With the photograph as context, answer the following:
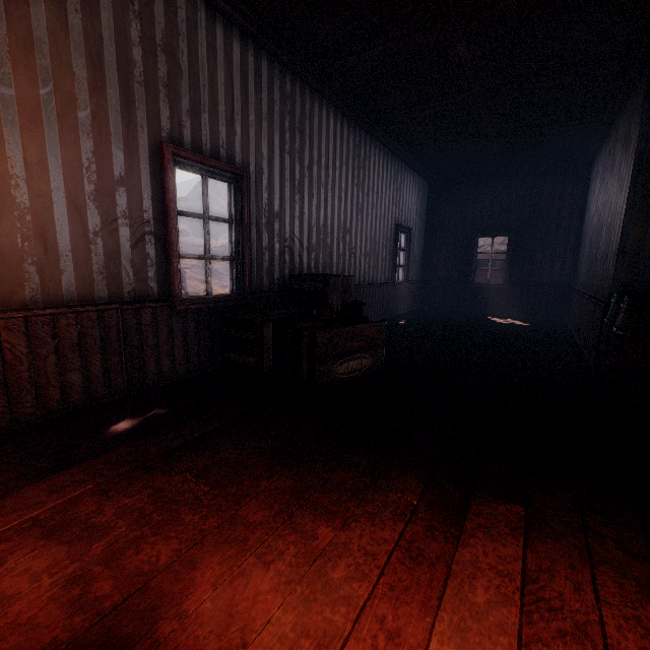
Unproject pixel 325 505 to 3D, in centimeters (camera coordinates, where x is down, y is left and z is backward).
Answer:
(94, 0, -169)

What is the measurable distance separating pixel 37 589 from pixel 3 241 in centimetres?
215

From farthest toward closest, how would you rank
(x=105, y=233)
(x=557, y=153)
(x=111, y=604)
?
1. (x=557, y=153)
2. (x=105, y=233)
3. (x=111, y=604)

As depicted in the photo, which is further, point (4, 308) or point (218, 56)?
point (218, 56)

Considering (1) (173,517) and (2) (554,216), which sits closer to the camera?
(1) (173,517)

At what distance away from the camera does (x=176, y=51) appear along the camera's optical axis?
3027 millimetres

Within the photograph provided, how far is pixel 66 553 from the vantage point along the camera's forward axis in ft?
4.50

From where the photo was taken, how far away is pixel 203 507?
65.0 inches

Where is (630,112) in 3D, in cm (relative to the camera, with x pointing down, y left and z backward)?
(-284, -408, -434)

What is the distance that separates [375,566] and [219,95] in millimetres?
4259

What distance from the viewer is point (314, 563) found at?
136 centimetres

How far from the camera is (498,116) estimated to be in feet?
19.2

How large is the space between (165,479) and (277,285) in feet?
10.2

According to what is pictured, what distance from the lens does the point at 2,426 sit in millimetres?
2283

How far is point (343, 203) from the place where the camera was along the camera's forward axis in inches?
230

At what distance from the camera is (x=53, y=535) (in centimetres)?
146

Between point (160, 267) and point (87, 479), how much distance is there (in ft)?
6.46

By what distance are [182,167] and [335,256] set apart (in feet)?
10.1

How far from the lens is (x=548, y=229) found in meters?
8.30

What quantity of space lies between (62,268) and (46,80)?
131cm

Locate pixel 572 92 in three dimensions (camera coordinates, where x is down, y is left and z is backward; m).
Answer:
(-3.58, -3.82, -5.02)

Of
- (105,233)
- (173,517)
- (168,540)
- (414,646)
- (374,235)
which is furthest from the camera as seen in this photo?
(374,235)

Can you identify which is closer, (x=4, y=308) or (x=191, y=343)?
(x=4, y=308)
